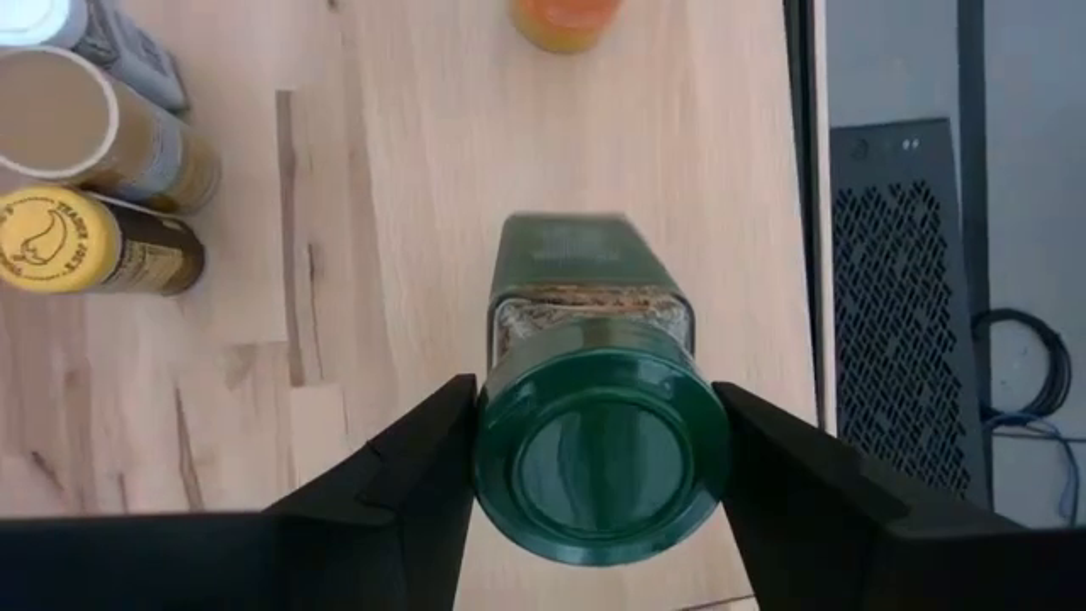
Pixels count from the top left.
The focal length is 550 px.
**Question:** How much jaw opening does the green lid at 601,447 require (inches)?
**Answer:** Roughly 1.6 inches.

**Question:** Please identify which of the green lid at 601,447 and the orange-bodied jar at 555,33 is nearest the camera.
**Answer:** The green lid.

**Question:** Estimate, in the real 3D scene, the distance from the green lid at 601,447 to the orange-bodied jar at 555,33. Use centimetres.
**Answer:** Roughly 19.1 centimetres.

